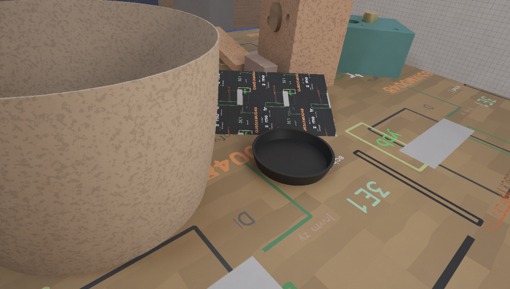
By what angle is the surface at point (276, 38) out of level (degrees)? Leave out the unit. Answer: 90
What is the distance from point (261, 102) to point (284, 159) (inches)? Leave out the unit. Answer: 3.5
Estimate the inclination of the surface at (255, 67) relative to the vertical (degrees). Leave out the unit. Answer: 1
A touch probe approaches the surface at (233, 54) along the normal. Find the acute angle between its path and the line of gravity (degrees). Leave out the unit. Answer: 11
